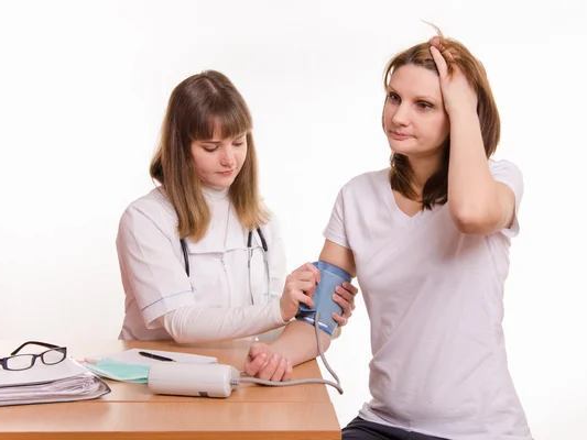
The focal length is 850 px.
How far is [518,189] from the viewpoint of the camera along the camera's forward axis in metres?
1.82

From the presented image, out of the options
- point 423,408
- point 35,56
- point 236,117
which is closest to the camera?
point 423,408

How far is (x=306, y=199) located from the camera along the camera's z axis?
3.90 m

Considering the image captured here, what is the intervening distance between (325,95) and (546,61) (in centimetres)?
103

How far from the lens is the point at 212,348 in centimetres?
209

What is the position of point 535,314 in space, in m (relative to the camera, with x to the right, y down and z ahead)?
(1.13, 0.44, 3.94)

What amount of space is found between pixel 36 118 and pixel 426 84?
2483 millimetres

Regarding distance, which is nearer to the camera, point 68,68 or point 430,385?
point 430,385

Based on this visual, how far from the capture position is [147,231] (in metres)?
2.19

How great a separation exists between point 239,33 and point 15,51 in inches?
39.9

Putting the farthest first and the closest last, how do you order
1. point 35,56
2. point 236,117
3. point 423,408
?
point 35,56 > point 236,117 > point 423,408

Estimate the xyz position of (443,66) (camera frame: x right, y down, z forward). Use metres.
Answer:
(0.32, -0.33, 1.81)

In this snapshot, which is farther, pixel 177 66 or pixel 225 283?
pixel 177 66

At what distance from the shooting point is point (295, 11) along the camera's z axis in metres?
3.86

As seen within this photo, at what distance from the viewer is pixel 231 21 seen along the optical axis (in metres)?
3.87

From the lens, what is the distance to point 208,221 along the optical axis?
2.29 m

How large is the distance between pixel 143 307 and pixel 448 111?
0.91 m

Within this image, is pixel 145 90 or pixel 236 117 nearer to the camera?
pixel 236 117

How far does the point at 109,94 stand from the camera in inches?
152

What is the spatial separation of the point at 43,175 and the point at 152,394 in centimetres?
241

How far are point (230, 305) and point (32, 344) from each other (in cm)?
54

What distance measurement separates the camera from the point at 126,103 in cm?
387

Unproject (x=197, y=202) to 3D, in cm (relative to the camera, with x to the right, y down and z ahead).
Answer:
(-26, -5, 228)
